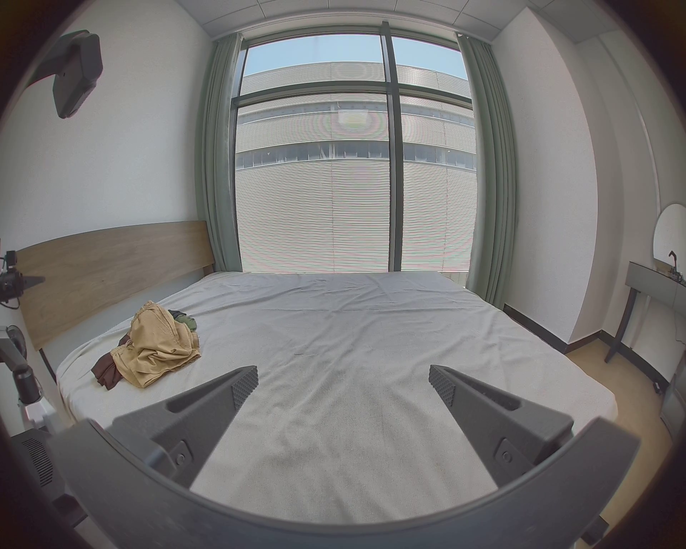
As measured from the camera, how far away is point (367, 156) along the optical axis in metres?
1.396

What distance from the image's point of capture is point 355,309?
834 millimetres

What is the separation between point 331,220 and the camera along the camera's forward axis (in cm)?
152.1

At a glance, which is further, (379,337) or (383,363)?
(379,337)

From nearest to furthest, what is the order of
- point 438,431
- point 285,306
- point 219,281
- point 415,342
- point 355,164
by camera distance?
point 438,431
point 415,342
point 285,306
point 219,281
point 355,164

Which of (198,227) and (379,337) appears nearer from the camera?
(379,337)

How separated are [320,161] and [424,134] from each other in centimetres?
92.1

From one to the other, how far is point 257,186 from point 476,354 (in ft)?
5.982

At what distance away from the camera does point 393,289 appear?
1.079 m

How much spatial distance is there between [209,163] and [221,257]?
0.818m

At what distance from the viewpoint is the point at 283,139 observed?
53.11 inches

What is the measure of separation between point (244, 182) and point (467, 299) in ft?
6.272

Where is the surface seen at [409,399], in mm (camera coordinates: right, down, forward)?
(153, 285, 360)

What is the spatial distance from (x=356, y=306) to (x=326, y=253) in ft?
2.682

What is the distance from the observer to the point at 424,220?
1425mm

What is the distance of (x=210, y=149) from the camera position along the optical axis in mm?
1157

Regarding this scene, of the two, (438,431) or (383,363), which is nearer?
(438,431)

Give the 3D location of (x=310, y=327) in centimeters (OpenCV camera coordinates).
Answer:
(-12.5, 20.2, 69.2)

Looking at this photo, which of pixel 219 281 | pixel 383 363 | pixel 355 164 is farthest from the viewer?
pixel 355 164

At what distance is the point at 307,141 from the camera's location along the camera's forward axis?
1357 millimetres

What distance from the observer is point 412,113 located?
1.216 metres

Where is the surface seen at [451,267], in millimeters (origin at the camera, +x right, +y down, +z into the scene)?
(969, -61, 1507)

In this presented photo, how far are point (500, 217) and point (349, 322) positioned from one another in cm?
154.6
